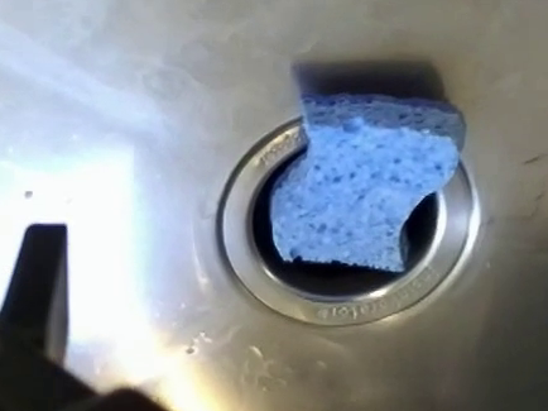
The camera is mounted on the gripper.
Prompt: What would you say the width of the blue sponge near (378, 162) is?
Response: About 6.8 centimetres.

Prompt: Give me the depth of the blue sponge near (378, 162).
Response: Somewhere near 39.9 centimetres.

